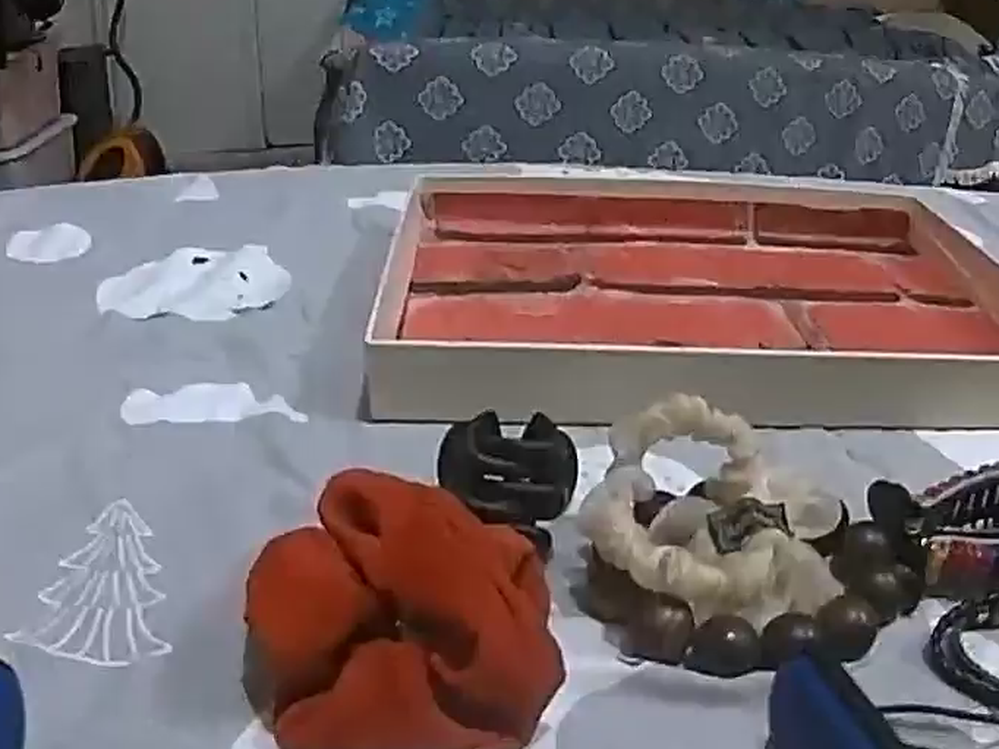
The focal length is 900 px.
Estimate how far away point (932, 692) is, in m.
0.21
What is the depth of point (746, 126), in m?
1.59
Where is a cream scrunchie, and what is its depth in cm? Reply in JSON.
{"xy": [775, 575], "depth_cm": 23.9}
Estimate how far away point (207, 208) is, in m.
0.60
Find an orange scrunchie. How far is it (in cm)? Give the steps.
Position in the image: (402, 633)
Endpoints: (245, 613), (546, 622)
Size in pixels = sqrt((546 - 245)**2 + (622 - 613)**2) = 301 px
Actual size ~ 7.3 cm
Depth = focal length * actual size / size in pixels = 900 * 7.3 / 301 = 21.8 cm
